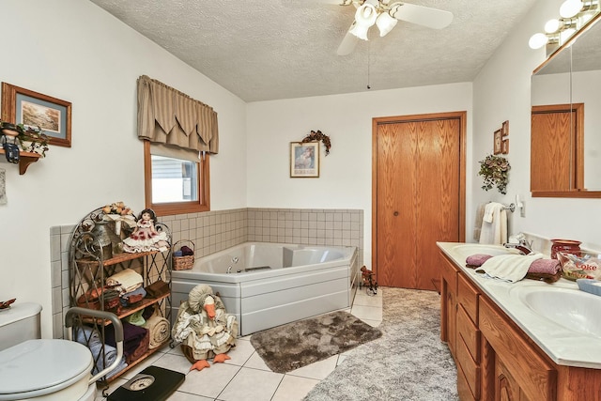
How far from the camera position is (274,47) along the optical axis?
2428 mm

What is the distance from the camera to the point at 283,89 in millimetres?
3453

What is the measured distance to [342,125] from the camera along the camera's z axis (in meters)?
3.61

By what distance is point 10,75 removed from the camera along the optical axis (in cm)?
146

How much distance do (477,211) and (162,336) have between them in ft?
9.60

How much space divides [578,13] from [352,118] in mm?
2273

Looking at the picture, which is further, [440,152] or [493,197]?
[440,152]

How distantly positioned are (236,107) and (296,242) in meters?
1.94

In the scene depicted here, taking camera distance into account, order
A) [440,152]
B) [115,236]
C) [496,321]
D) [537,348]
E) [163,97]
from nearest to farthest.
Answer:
1. [537,348]
2. [496,321]
3. [115,236]
4. [163,97]
5. [440,152]

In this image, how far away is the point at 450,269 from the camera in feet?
6.15

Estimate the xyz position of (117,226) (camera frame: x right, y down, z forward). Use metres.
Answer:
(-1.15, 0.17, 1.79)

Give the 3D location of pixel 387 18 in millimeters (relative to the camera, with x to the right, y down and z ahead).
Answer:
(491, -1031, 1603)

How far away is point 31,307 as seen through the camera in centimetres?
142

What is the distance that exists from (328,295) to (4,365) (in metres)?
2.21

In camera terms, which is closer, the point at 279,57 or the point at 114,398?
the point at 114,398

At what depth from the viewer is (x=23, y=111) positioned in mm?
1526

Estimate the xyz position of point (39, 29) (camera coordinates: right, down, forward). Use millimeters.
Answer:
(-1457, -956, 1584)

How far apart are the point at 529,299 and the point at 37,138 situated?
234 centimetres

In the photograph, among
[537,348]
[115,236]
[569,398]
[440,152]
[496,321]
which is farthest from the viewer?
[440,152]

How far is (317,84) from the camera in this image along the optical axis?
10.7 feet

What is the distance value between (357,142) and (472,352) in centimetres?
265

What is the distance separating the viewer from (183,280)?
2.44m

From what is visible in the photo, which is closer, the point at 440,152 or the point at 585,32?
the point at 585,32
